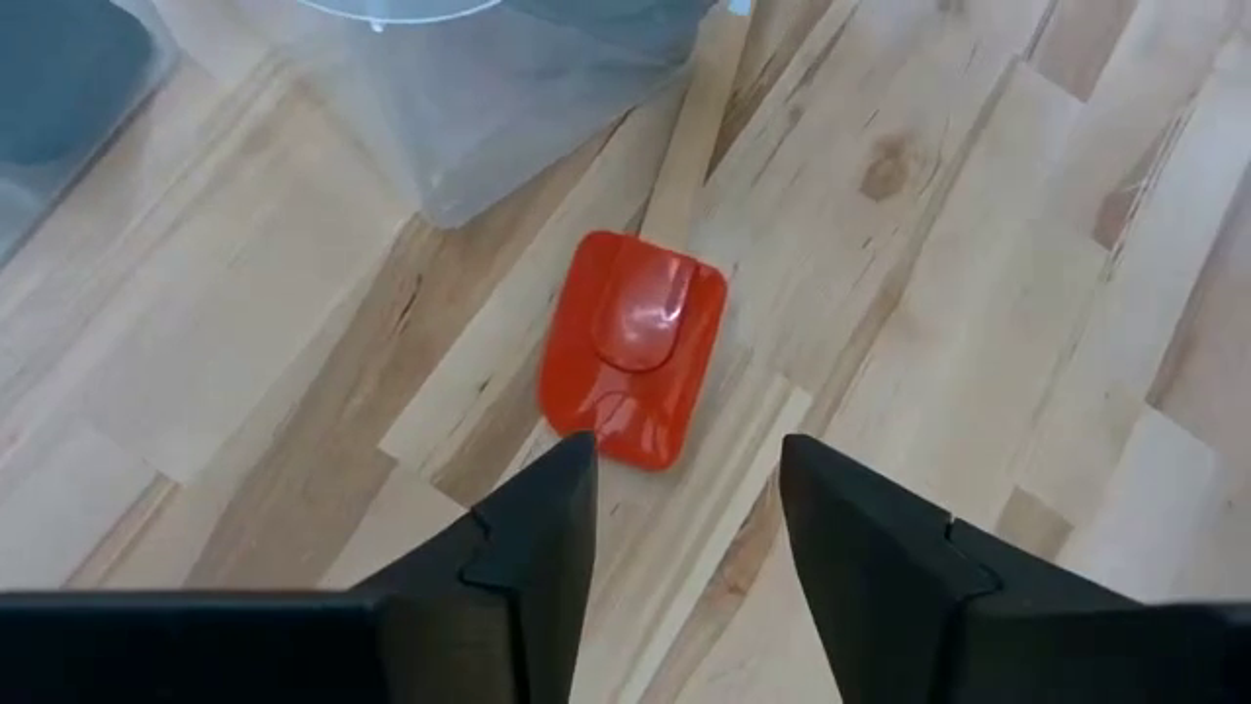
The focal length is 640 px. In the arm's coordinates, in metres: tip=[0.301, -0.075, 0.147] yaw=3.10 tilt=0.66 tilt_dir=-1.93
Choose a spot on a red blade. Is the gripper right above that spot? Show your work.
Red blade: at (634, 351)
Going straight down, the gripper lands at: (572, 503)
Error right in the picture ≈ 0.021 m
Error up in the picture ≈ 0.057 m
Picture right, in the arm's axes = (cos(yaw), sin(yaw)) = (cos(3.10), sin(3.10)) = (-0.999, 0.042)
Picture up, in the arm's axes = (-sin(yaw), cos(yaw)) = (-0.042, -0.999)
Move = error right × picture right + error up × picture up = 0.021 × (-0.999, 0.042) + 0.057 × (-0.042, -0.999) = (-0.023, -0.056) m
Goal = tip + move = (0.301, -0.075) + (-0.023, -0.056) = (0.278, -0.131) m
Length of the move = √((-0.023)² + (-0.056)²) = 0.061 m
Lined up (within 0.02 m)? 0.061 ≥ 0.02, so no
